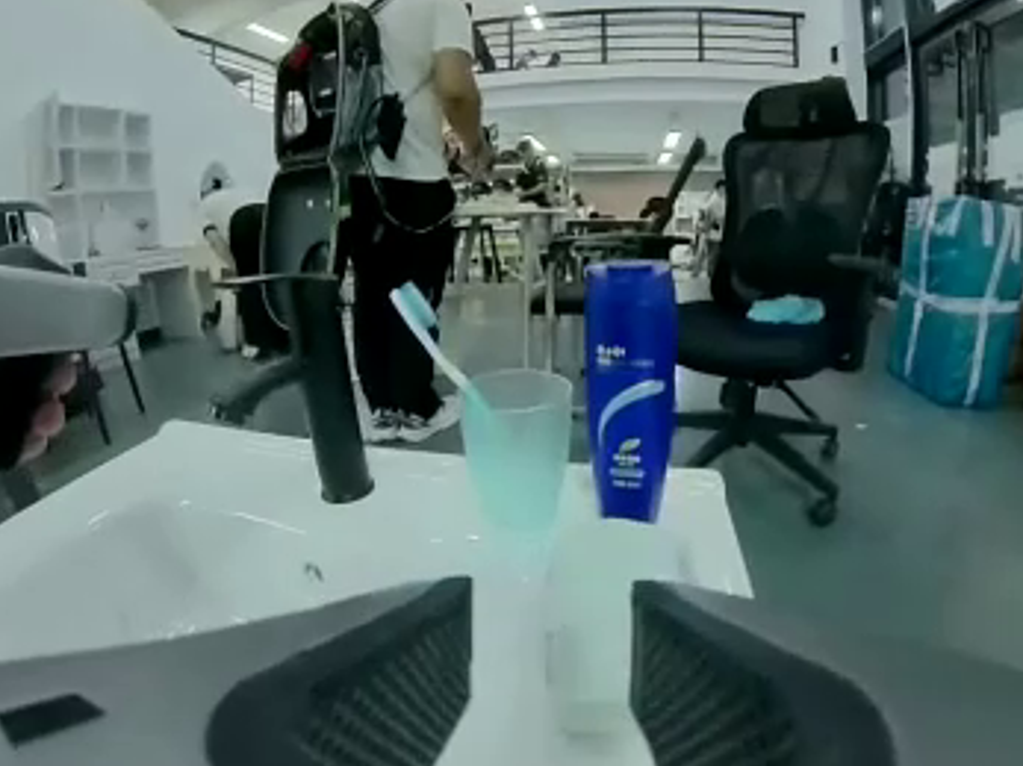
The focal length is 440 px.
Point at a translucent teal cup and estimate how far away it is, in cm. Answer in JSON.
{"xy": [511, 440], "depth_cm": 26.8}
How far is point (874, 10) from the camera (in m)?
3.25
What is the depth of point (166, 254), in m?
2.40
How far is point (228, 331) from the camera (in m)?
2.54
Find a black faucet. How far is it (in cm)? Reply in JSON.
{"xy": [325, 384], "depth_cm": 29.9}
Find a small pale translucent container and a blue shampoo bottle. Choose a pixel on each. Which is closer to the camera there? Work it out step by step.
Small pale translucent container: at (591, 626), depth ≈ 20.3 cm
Blue shampoo bottle: at (629, 357), depth ≈ 25.3 cm
Comparison: 20.3 < 25.3
Closer to the camera: small pale translucent container
